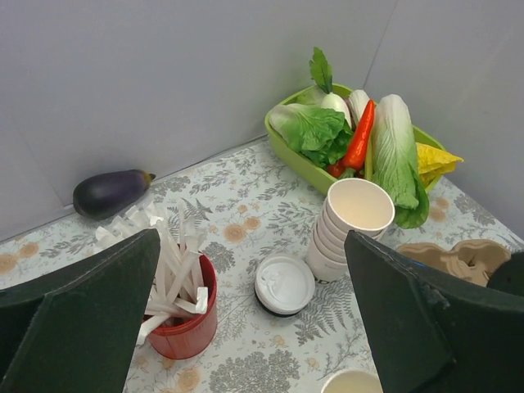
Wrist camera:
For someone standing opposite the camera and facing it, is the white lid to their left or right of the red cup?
Left

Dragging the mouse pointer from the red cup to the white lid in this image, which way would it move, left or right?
Right

